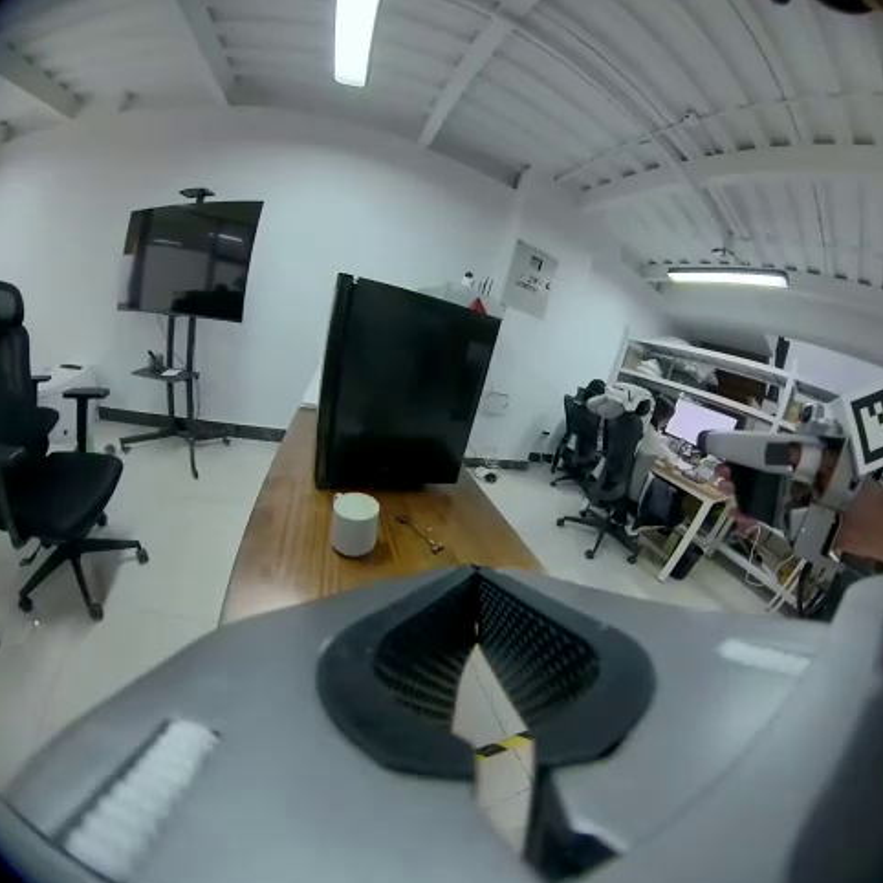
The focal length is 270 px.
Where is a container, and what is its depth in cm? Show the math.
Position in the image: (356, 524)
Edge pixels: (332, 523), (378, 527)
Apparent span = sqrt((378 - 332)**2 + (527 - 523)**2) = 46 px
True span ~ 7.9 cm
Depth = focal length * true span / apparent span = 270 * 7.9 / 46 = 46.4 cm
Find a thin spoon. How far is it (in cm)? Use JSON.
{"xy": [416, 530], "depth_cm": 58.7}
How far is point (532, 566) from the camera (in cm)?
55.5
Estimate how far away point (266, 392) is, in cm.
192.1
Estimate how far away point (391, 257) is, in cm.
187.9
